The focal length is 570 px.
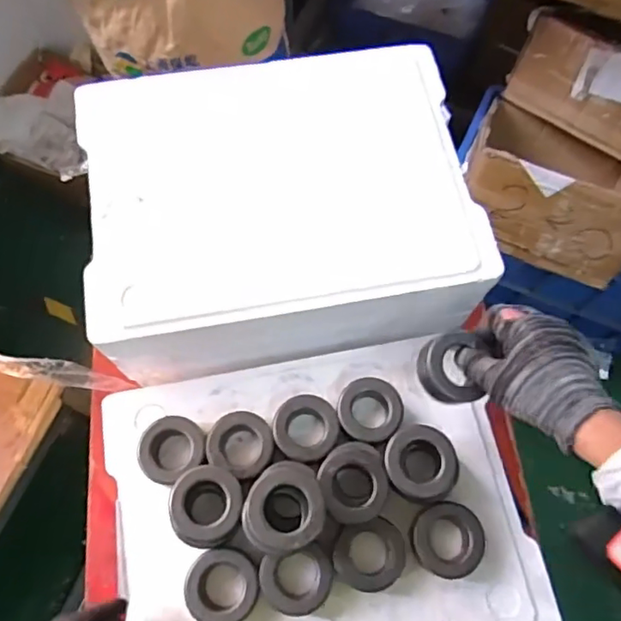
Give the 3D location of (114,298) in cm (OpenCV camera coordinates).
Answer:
(-17.4, -1.1, 50.9)

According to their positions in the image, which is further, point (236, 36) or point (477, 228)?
point (236, 36)

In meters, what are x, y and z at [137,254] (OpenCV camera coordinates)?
(-0.159, -0.052, 0.527)

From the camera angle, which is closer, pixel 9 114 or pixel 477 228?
pixel 477 228

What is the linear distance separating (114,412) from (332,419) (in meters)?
0.213

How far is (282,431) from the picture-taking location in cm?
52.6

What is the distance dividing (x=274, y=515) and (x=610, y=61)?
3.195 ft

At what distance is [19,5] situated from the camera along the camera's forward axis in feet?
4.640

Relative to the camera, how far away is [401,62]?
60.0 centimetres

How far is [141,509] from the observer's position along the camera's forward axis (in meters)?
0.534

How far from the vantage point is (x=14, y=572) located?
1284 millimetres

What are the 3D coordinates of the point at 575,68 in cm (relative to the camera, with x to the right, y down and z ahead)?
(48.7, -44.5, 105.0)

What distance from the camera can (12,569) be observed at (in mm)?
1284

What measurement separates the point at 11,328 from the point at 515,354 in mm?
1238

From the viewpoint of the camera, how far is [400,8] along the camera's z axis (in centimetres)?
156.5

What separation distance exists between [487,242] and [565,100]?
0.724 meters

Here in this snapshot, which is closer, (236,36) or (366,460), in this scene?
(366,460)

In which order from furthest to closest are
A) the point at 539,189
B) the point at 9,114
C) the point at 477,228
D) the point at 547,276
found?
1. the point at 9,114
2. the point at 547,276
3. the point at 539,189
4. the point at 477,228

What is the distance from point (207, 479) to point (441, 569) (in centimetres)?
21.3

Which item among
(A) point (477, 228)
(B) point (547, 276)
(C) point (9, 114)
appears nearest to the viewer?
(A) point (477, 228)

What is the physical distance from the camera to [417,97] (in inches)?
23.14

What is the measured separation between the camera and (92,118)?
568 millimetres

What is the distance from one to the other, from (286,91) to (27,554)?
47.92 inches
